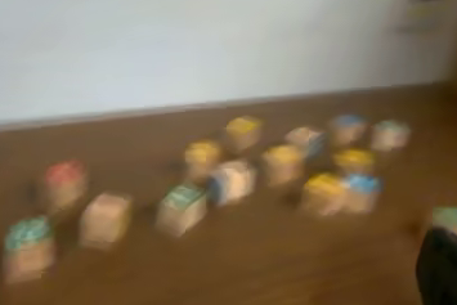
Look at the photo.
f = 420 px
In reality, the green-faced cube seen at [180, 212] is six centimetres wide.
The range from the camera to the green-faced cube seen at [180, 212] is forty-two centimetres.
